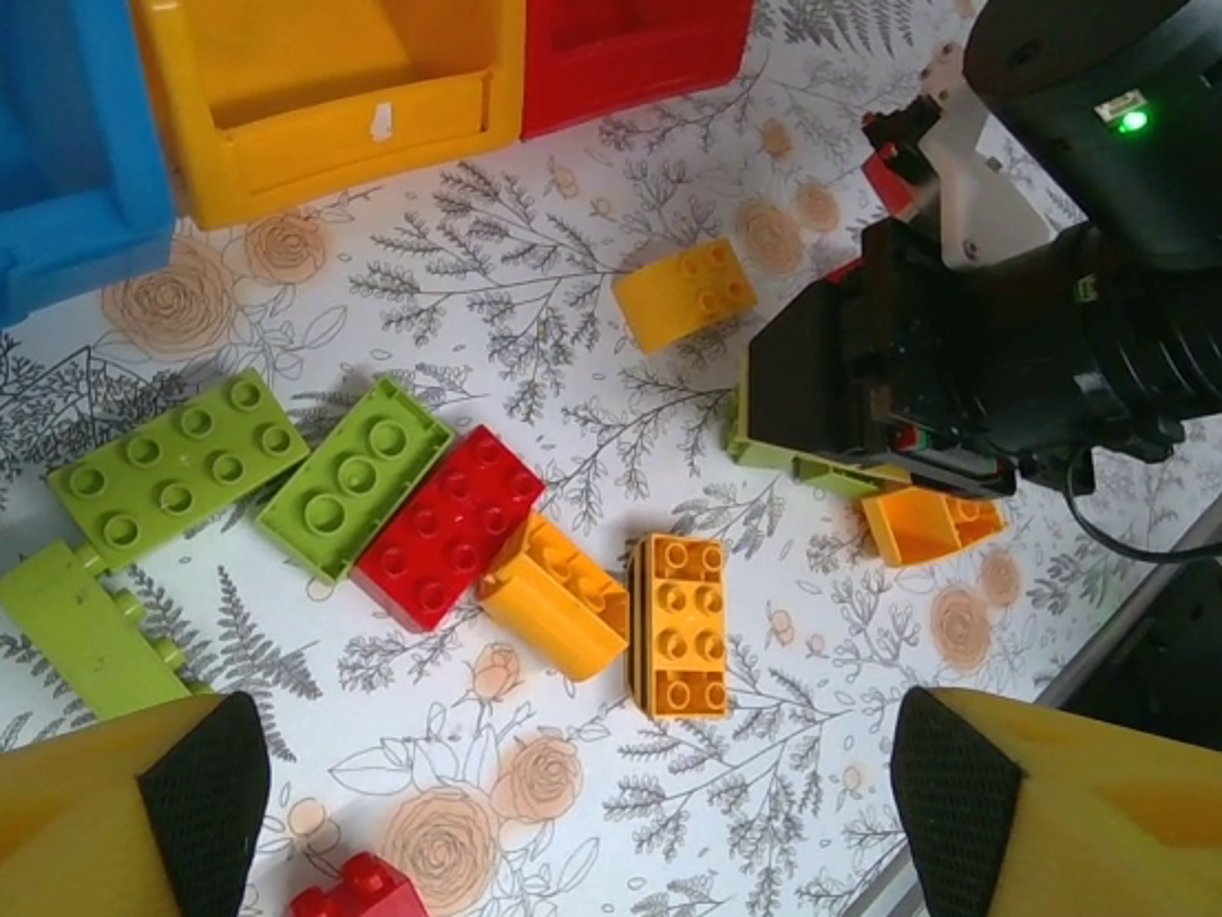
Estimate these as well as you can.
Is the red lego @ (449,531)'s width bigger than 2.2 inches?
No.

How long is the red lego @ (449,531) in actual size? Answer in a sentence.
My estimate is 2.5 inches.

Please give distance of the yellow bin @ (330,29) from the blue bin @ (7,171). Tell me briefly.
Just about 4.9 inches.

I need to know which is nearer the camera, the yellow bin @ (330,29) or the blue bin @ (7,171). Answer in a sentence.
The blue bin is closer to the camera.

